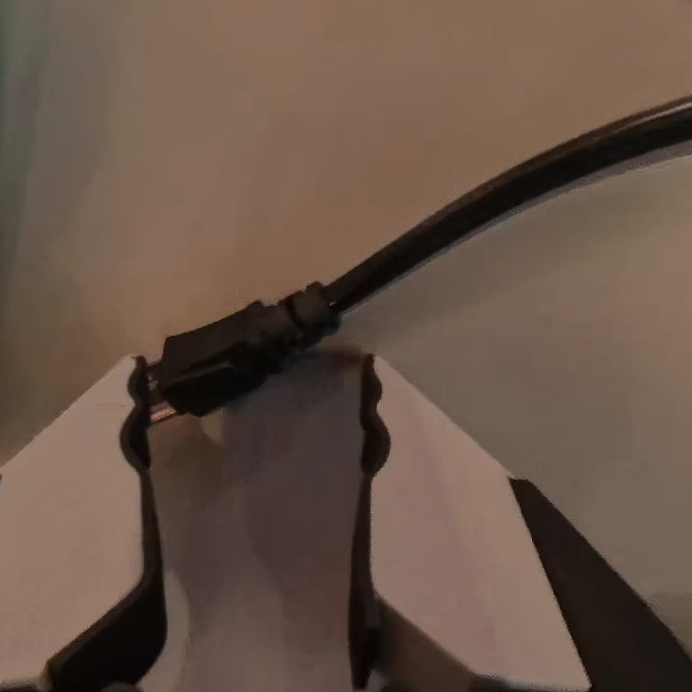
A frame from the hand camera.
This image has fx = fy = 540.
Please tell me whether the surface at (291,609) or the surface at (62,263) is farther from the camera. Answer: The surface at (62,263)
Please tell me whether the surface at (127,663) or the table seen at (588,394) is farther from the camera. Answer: The table seen at (588,394)
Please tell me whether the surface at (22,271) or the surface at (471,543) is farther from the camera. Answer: The surface at (22,271)
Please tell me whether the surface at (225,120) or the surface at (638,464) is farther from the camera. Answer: The surface at (225,120)
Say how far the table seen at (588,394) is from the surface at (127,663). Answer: 0.121 m
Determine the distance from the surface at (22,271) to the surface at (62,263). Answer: 0.023 m
